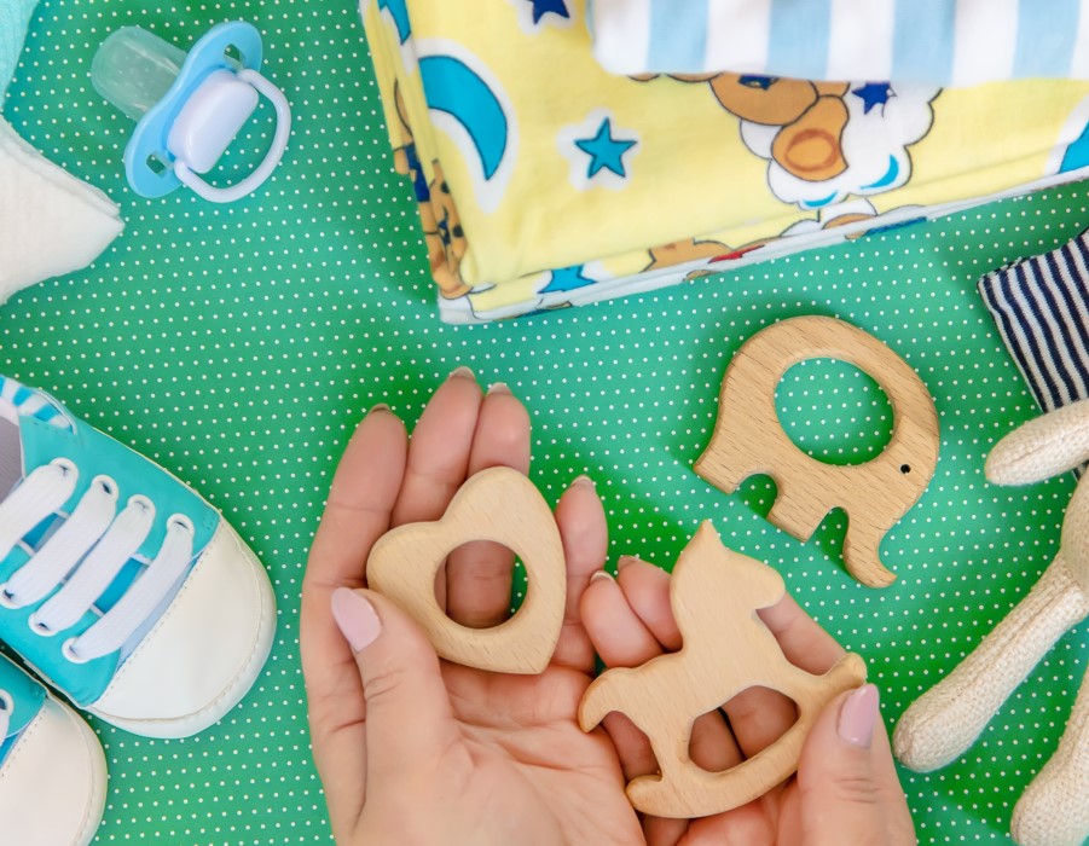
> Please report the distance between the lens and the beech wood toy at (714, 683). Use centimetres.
41 cm.
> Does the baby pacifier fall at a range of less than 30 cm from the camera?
No.
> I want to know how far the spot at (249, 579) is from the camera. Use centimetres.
44 cm.
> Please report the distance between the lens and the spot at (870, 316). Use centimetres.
44 cm.
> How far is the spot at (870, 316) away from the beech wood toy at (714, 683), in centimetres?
12 cm.
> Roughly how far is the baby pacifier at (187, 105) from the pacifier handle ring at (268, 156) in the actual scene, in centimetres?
3 cm.
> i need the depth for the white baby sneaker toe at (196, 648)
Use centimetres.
43 cm.
